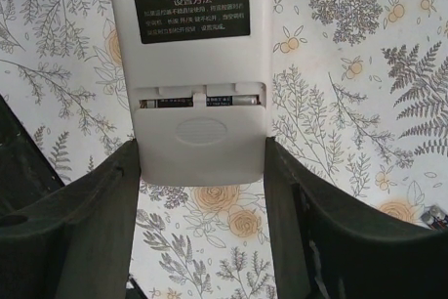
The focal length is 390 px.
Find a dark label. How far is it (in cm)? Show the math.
Pixel: (217, 12)
Edges: (139, 19), (249, 9)
Size in pixels = sqrt((249 - 139)^2 + (19 - 9)^2) = 110 px
True size ≈ 3.6 cm
Distance from the camera = focal length * true size / size in pixels = 390 * 3.6 / 110 = 12.8 cm
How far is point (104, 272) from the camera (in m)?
0.087
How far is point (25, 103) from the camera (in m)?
0.315
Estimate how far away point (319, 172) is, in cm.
34.7
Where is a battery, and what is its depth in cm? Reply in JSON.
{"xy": [214, 101], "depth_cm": 14.0}
